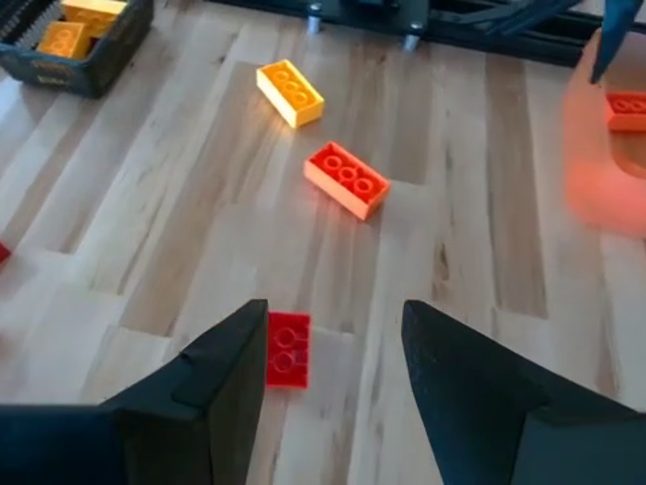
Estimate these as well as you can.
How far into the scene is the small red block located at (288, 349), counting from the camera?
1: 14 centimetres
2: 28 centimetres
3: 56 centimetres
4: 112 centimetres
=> 2
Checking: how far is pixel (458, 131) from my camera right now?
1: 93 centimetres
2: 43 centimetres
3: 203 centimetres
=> 2
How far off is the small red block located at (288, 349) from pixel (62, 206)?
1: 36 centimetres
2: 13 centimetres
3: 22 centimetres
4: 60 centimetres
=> 3
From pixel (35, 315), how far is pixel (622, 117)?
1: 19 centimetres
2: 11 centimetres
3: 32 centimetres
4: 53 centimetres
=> 4
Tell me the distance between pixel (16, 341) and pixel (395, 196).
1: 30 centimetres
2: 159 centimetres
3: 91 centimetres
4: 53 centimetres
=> 1
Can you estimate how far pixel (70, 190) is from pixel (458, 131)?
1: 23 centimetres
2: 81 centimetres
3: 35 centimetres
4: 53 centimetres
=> 3
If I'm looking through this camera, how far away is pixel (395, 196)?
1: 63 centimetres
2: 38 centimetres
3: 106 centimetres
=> 2
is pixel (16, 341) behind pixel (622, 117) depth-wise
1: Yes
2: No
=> 2
